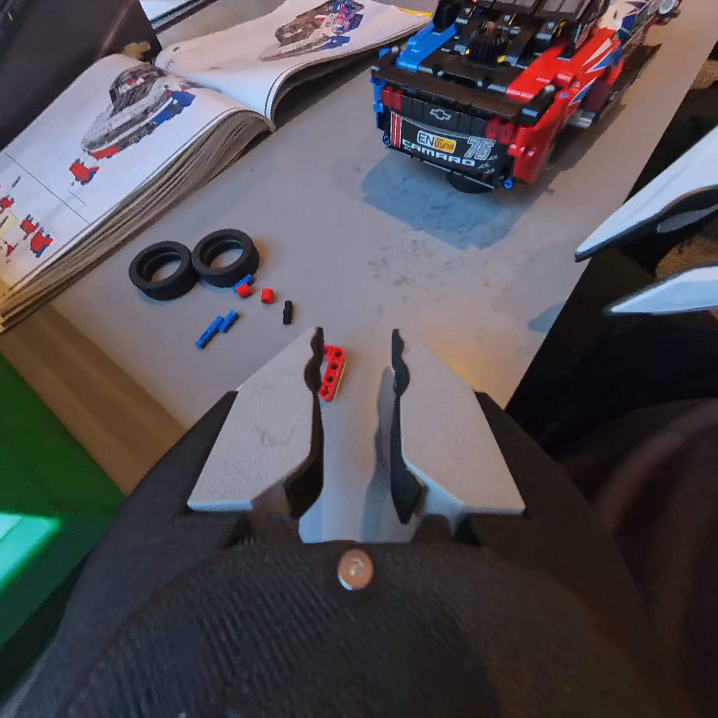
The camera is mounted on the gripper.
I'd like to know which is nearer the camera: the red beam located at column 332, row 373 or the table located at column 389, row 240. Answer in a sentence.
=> The red beam is nearer.
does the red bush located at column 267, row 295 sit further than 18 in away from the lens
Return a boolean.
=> false
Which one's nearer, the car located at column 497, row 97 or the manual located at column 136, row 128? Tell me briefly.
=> The car, it seems.
